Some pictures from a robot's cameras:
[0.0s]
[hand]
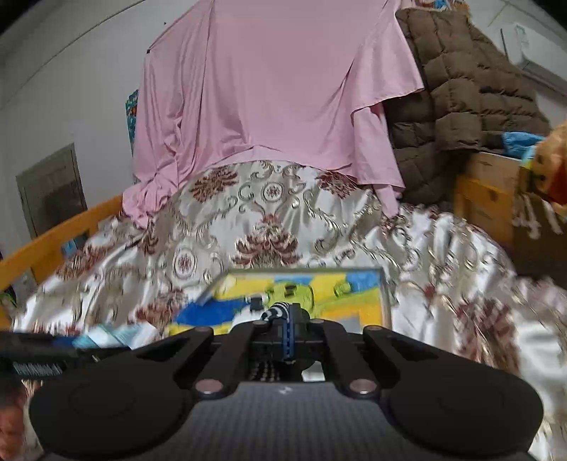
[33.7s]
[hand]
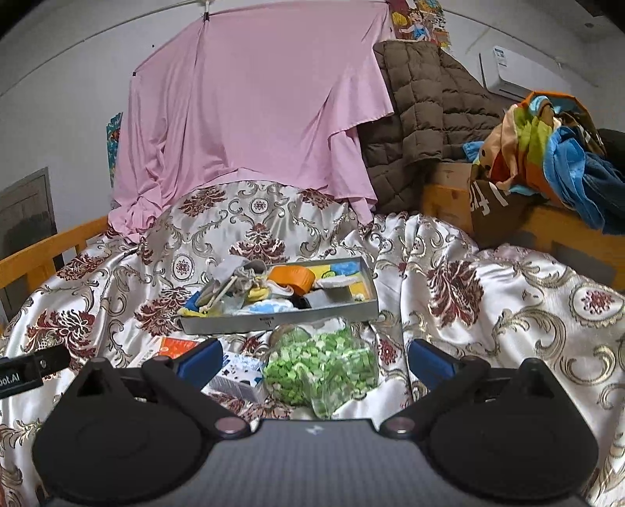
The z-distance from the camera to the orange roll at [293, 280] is 50.3 centimetres.
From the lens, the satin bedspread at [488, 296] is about 36.2 centimetres away.
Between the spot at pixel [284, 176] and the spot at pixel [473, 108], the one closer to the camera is the spot at pixel [473, 108].
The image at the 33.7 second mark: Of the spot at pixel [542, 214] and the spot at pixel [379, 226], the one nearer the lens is the spot at pixel [542, 214].
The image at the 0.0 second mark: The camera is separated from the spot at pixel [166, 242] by 64.1 centimetres.
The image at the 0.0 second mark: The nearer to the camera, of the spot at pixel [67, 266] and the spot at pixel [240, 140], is the spot at pixel [67, 266].
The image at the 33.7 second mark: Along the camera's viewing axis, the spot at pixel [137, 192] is 108.5 centimetres out.
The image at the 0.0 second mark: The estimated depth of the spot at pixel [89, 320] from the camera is 34.2 centimetres.
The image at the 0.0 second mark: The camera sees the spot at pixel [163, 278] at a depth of 55.8 centimetres.
